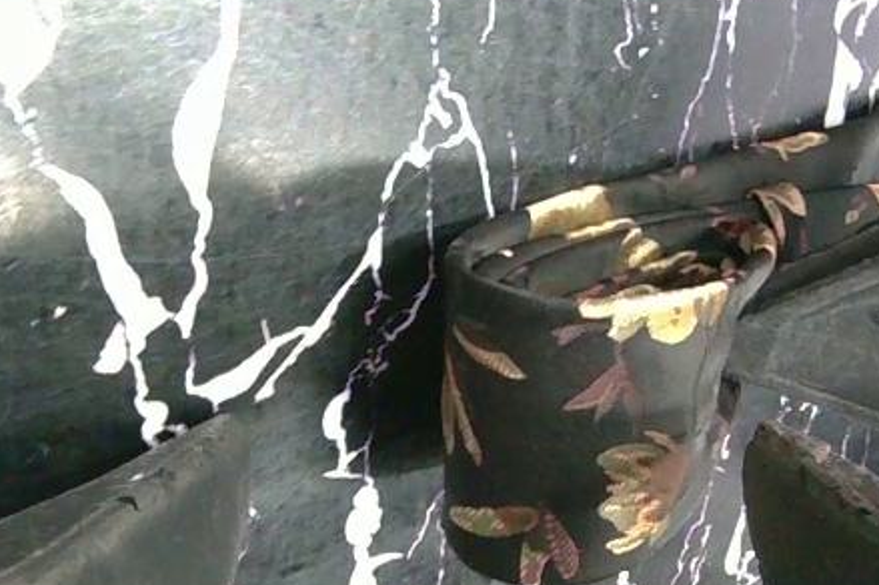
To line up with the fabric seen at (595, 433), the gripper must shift right.
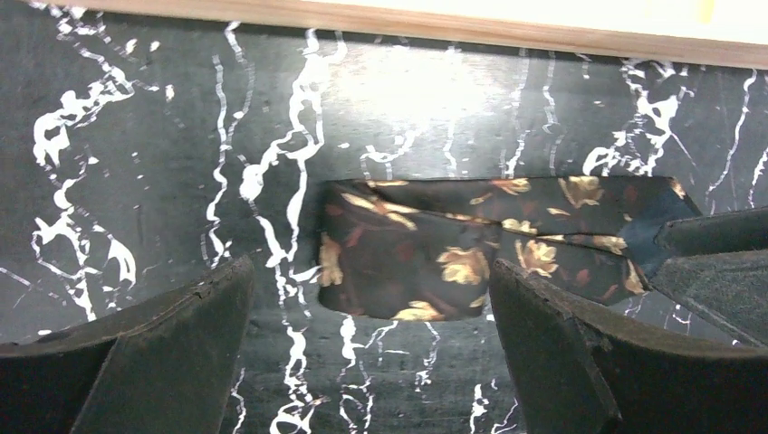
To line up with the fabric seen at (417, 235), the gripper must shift right.
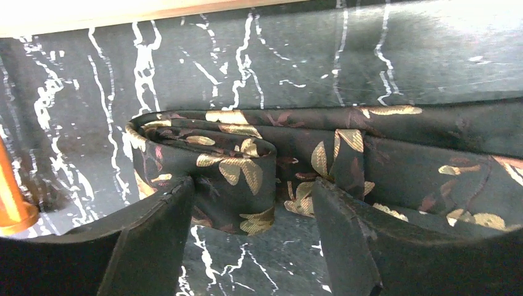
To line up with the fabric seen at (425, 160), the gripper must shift right.
